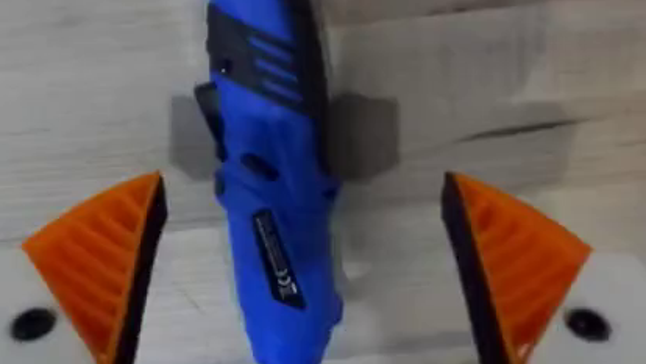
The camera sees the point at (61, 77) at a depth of 10.6 in.
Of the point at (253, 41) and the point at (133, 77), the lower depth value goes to the point at (253, 41).
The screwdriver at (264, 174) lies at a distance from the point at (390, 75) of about 3.1 in.
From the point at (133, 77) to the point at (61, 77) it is 1.4 in.
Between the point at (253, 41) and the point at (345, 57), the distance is 2.2 in.
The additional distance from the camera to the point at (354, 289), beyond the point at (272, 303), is 1.9 in.
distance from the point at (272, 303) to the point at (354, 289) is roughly 2.5 in
